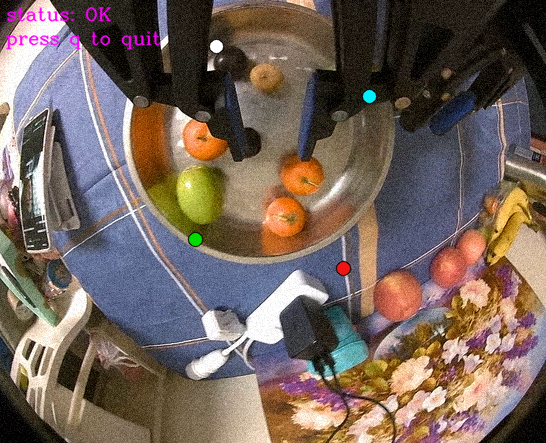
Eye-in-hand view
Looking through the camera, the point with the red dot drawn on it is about 25.2 centimeters away.
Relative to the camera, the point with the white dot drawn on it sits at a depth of 13.9 centimeters.
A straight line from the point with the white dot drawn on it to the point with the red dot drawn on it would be 28.5 centimeters long.
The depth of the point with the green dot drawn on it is 17.6 centimeters.
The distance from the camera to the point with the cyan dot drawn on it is 6.6 centimeters.
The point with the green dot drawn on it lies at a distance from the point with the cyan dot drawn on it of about 16.9 centimeters.
